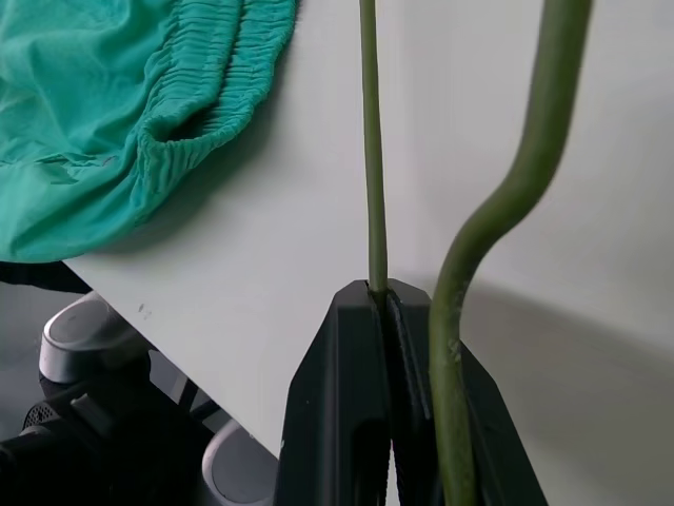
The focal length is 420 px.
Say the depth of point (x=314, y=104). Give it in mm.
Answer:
roughly 143 millimeters
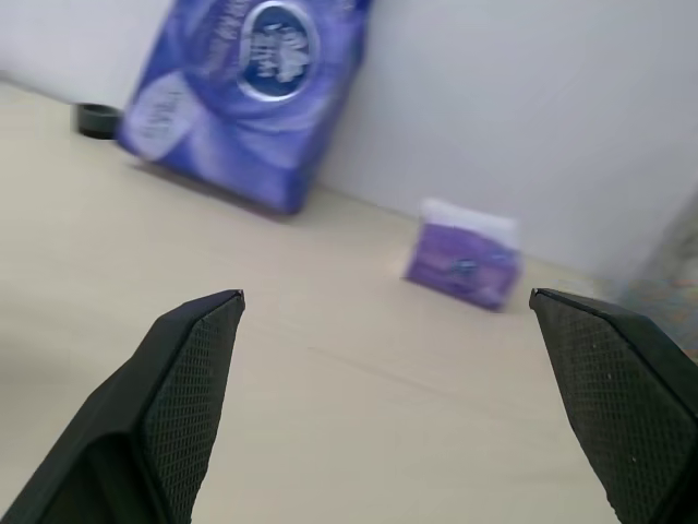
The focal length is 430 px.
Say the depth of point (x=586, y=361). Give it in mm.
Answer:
roughly 82 millimeters
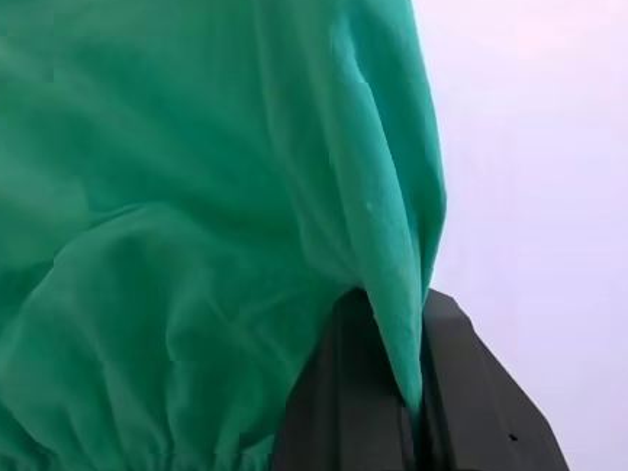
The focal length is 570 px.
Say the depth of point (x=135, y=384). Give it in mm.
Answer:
roughly 110 millimeters
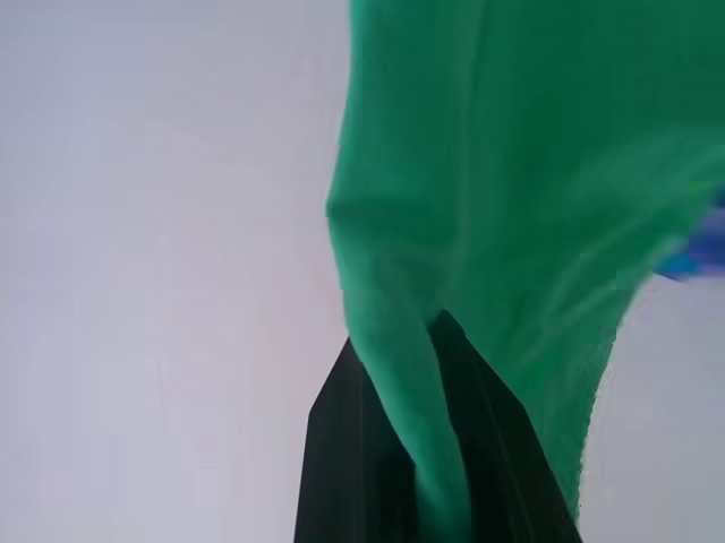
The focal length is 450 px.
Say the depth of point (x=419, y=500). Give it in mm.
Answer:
roughly 61 millimeters
